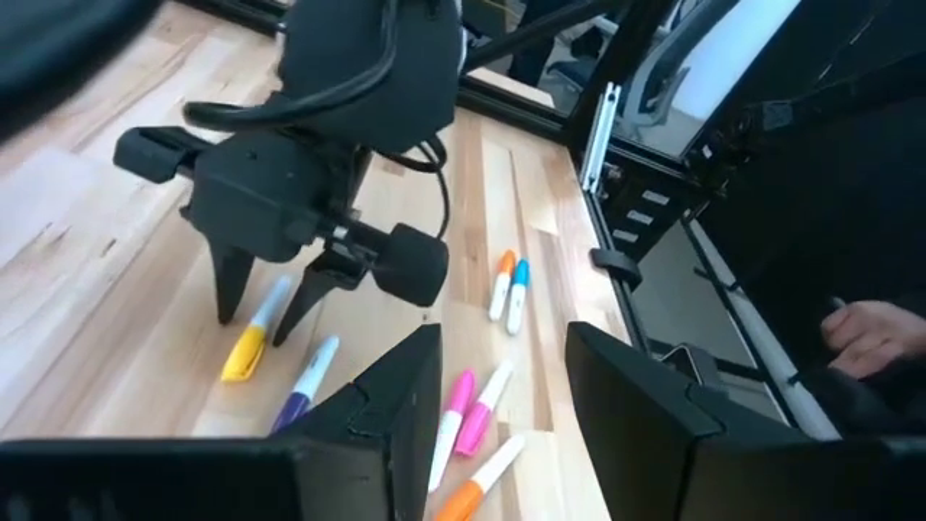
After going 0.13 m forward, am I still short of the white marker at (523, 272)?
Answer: Yes.
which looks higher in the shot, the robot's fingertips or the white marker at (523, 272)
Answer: The white marker at (523, 272).
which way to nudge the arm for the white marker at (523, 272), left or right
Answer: Right.
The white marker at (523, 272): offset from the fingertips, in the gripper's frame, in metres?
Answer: Right 0.041 m, down 0.098 m and forward 0.305 m.
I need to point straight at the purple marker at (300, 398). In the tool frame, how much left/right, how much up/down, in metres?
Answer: Left 0.105 m and down 0.107 m.
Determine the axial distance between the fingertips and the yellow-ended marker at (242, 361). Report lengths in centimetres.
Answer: 13.9 cm.
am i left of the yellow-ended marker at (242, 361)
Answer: No.
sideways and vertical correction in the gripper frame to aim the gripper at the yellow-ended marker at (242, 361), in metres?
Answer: Left 0.141 m and down 0.090 m.
